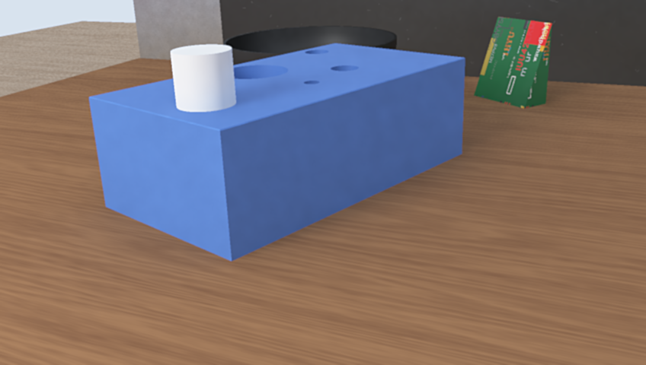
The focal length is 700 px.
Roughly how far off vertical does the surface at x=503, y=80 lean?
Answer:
About 21 deg.
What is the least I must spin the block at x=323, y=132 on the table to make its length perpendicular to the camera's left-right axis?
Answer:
About 43 deg.
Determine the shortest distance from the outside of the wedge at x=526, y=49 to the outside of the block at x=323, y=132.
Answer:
About 5.0 inches.
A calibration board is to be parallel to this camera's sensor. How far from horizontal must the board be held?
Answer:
About 70 deg.
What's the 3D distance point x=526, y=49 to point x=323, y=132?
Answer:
About 11.0 inches.
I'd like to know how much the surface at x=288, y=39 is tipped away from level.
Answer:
About 80 deg.
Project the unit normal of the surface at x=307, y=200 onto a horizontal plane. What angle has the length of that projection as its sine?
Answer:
About 90 deg.
